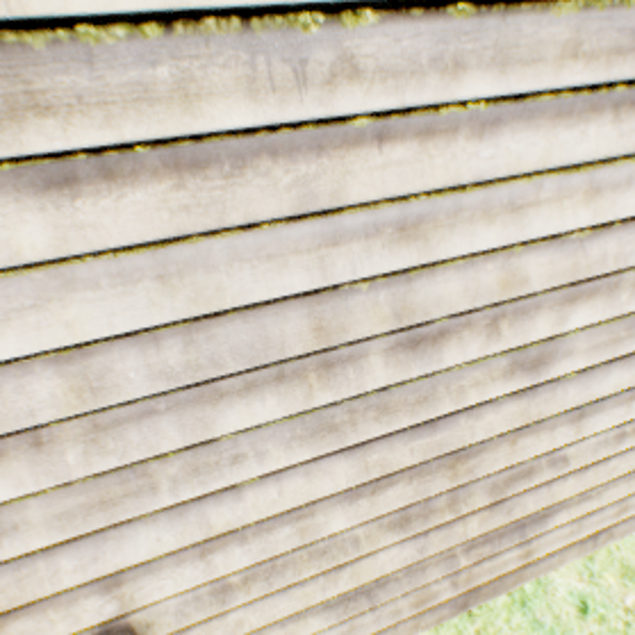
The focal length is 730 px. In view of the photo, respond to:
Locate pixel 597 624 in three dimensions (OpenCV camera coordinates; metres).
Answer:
(1.54, 1.70, 3.79)

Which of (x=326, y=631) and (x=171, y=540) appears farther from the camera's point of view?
(x=326, y=631)

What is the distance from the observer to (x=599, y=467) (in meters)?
3.58

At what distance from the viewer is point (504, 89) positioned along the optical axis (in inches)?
79.0

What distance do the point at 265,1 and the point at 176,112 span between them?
0.29 meters

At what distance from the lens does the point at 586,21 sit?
202cm

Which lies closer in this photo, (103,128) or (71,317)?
(103,128)

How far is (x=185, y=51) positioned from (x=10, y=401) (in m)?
0.91

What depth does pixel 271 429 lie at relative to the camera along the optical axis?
2281mm

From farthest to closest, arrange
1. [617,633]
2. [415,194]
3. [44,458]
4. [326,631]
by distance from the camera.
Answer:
1. [617,633]
2. [326,631]
3. [415,194]
4. [44,458]

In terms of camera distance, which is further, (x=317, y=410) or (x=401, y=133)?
(x=317, y=410)

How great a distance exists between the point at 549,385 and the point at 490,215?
1.00m

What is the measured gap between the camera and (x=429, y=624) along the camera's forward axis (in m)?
3.68

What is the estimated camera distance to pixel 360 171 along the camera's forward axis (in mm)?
1924

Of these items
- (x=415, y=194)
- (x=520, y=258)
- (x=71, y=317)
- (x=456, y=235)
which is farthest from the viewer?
(x=520, y=258)

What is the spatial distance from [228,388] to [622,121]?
1.43 m

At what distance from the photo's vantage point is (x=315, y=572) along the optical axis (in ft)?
9.39

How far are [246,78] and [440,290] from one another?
3.11 feet

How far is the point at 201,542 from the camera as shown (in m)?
2.42

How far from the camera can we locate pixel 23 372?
1761mm

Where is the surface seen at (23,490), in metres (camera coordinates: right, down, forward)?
(-0.80, 0.48, 1.94)

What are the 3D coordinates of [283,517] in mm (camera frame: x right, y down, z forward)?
(-124, 734, 2561)

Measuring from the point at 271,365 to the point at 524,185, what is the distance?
0.92m
